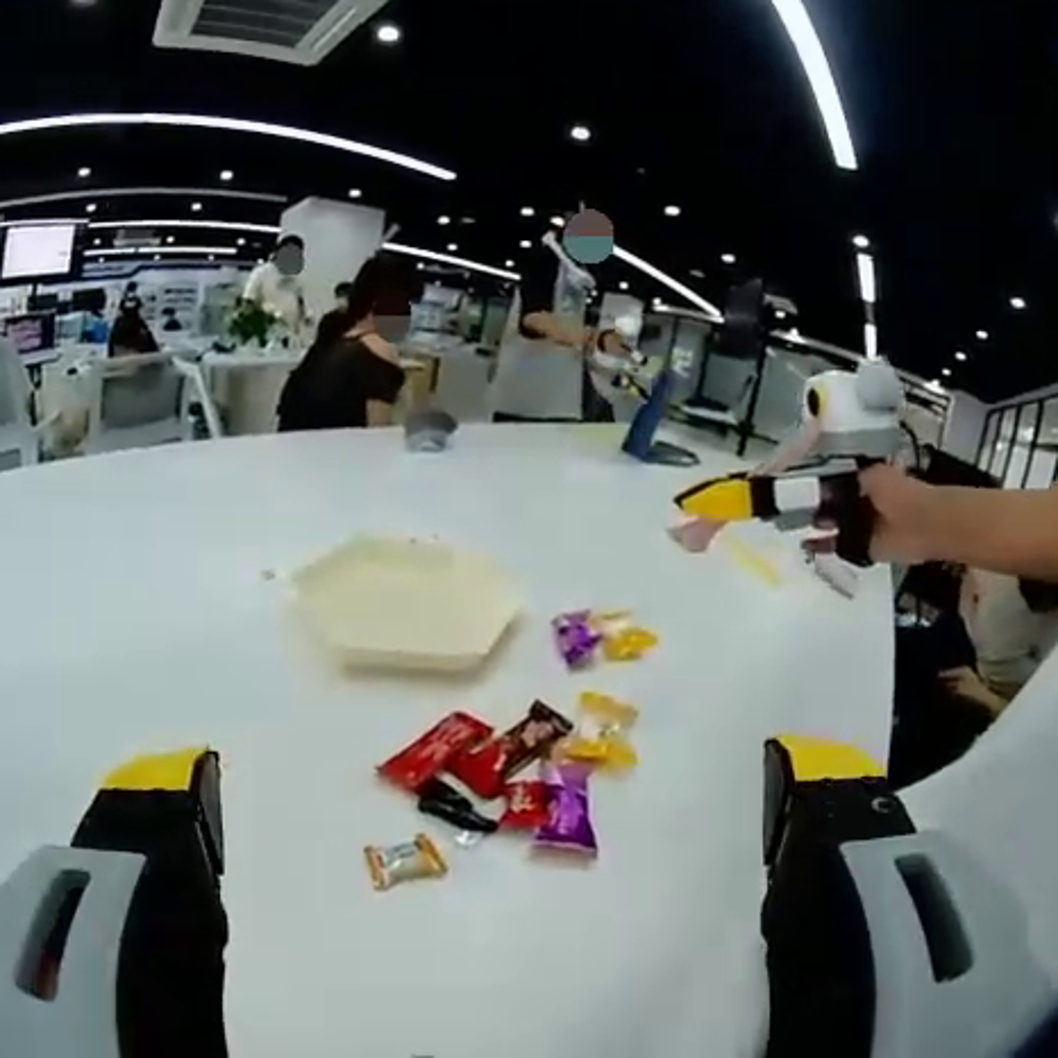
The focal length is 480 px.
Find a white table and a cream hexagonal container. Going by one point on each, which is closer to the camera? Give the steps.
White table: at (85, 605), depth ≈ 34.8 cm
Cream hexagonal container: at (402, 600), depth ≈ 46.8 cm
Depths: 34.8 < 46.8
Closer to the camera: white table
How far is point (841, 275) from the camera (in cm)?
354.8
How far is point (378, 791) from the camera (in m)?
0.27
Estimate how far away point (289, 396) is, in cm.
117.3
